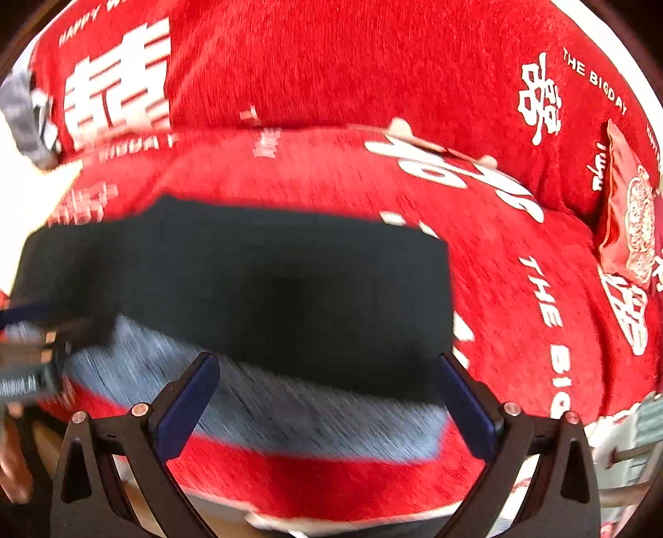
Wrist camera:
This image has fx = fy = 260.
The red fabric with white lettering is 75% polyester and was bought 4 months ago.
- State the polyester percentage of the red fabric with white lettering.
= The red fabric is 75% polyester.
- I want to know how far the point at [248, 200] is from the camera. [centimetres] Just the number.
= 26.7
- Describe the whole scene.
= A large red fabric printed with white Chinese characters and English words fills most of the view. A folded black and grey-blue cloth lies on it in front of two dark gripper fingers, with a small red item with a gold design off to the right and a bit of grey cloth at the upper left.
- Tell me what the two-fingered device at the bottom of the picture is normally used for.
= It is normally used for grasping and holding objects.
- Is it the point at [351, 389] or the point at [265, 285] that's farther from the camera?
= point at [265, 285]
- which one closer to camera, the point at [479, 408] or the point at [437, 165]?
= point at [479, 408]
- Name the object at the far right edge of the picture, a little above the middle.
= It is a small red item, like a pouch or cushion, with a gold ornamental design.
